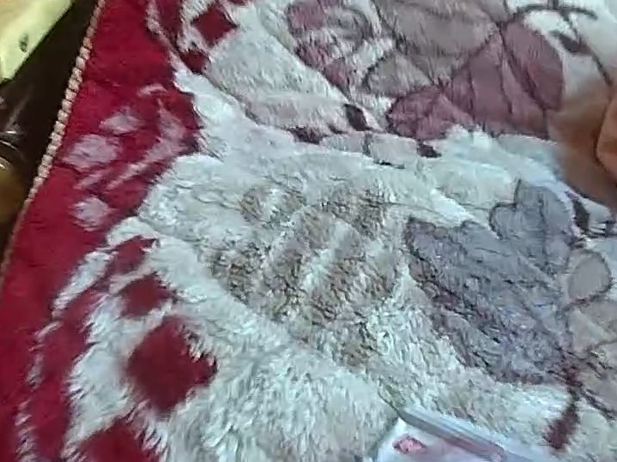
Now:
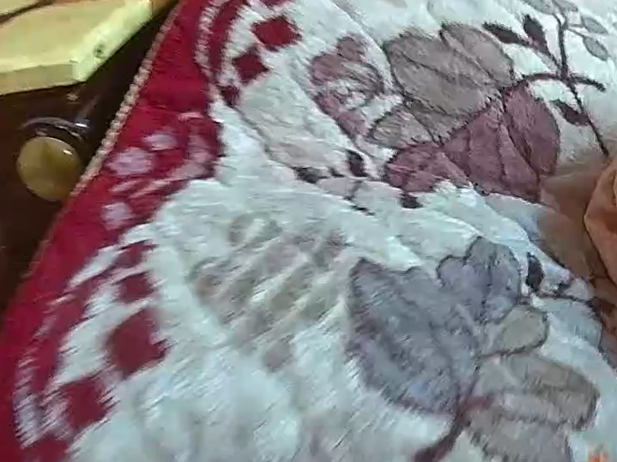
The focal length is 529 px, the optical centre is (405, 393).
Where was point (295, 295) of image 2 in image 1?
[351, 271]
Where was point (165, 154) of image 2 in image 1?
[131, 136]
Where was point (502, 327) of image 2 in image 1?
[569, 275]
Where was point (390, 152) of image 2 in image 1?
[388, 101]
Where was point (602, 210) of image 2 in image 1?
[615, 140]
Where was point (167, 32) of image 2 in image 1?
[105, 4]
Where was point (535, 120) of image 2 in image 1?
[535, 53]
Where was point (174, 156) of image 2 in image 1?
[143, 136]
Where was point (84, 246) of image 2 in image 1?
[61, 257]
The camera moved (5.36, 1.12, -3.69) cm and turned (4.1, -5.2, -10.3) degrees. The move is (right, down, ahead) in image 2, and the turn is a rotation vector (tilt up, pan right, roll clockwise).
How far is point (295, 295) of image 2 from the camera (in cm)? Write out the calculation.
In image 1: (351, 271)
Lens distortion: small
Corrected for the turn = (351, 271) rotated by (-4.1, 5.2, 10.3) degrees = (418, 307)
Disparity in x = 418 - 295 = 123 px
Pixels from centre = 418 - 405 = 13 px
Depth = (focal length * move right - pixels from centre * move ahead) / disparity = (529 * 5.36 - 13 * (-3.69)) / 123 = (2835.44 - (-47.97)) / 123 = 2883.41 / 123 = 23.4 cm
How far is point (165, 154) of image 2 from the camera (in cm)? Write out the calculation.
In image 1: (131, 136)
Lens distortion: too large to triangulate
Depth by eye ~ 27.6 cm
